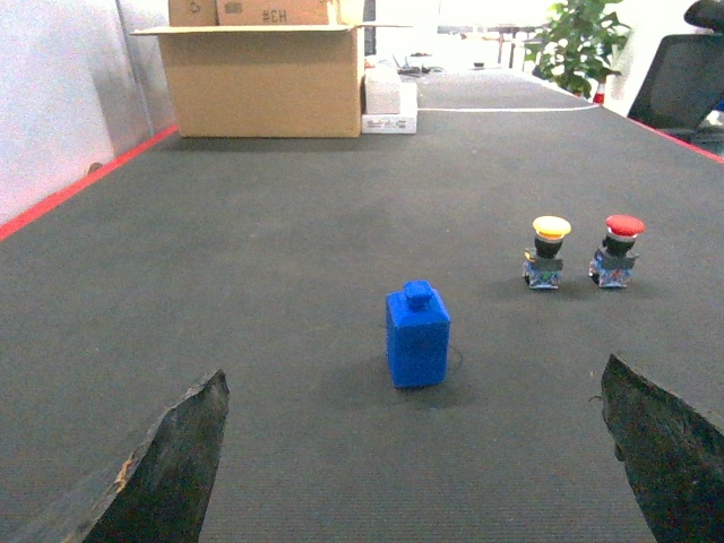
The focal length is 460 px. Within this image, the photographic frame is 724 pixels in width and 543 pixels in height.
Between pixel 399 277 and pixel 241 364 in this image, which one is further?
pixel 399 277

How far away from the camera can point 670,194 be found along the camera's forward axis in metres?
0.798

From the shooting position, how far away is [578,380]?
0.398 meters

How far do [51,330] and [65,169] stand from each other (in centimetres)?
54.8

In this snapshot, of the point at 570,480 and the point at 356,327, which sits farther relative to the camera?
the point at 356,327

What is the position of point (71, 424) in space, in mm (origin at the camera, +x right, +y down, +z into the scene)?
(-242, 114, 369)

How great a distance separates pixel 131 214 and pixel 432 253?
496mm

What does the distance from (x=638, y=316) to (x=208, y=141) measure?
0.990 m

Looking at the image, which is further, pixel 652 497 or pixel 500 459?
pixel 500 459

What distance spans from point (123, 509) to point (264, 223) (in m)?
0.664

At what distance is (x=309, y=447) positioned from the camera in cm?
34.5

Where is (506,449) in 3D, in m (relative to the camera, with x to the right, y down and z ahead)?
(0.099, 0.123, 0.339)

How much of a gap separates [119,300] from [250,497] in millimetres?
321

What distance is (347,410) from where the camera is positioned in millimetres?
375

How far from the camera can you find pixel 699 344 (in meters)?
0.438

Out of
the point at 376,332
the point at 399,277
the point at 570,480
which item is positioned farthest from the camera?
the point at 399,277

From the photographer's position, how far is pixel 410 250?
616 millimetres

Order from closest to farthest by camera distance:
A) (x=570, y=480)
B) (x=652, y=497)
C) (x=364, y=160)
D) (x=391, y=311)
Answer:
(x=652, y=497) < (x=570, y=480) < (x=391, y=311) < (x=364, y=160)

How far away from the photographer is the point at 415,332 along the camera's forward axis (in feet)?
1.188

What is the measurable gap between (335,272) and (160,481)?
19.61 inches

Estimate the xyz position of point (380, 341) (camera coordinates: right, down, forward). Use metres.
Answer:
(0.009, 0.056, 0.450)

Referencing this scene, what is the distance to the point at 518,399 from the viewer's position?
38.0cm

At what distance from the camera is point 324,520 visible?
29.8cm
